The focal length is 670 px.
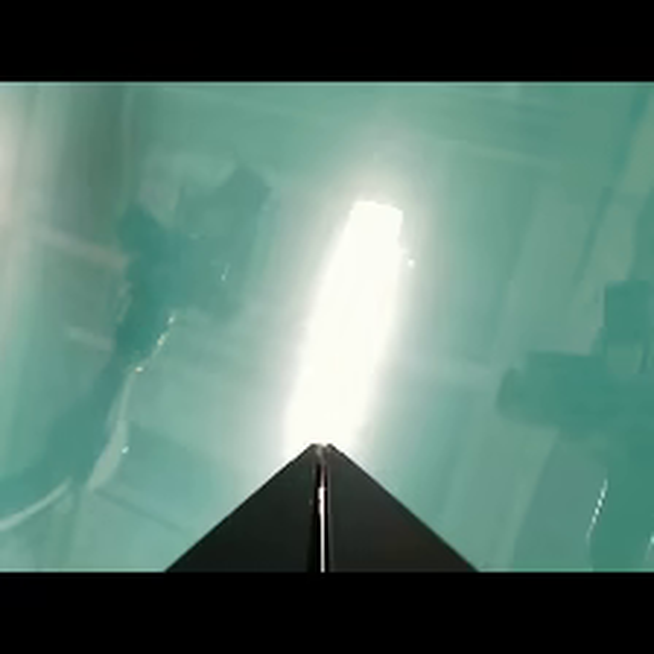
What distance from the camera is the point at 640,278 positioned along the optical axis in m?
0.304

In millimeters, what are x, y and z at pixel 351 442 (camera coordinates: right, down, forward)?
(37, 43, 367)

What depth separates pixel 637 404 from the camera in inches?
12.21

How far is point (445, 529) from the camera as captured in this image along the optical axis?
0.350 meters

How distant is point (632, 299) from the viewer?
1.005 feet

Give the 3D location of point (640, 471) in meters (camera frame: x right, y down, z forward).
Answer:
(0.165, 0.050, 0.311)

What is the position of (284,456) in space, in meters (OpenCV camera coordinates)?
(0.000, 0.054, 0.383)

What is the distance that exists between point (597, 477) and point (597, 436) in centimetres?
2.0

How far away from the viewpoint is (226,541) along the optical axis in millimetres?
113

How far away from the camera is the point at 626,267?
306 millimetres

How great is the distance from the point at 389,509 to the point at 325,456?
3.3 cm

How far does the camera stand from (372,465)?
14.30 inches

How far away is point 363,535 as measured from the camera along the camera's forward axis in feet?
0.384

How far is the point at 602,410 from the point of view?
316 millimetres

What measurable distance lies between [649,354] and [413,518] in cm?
23.4
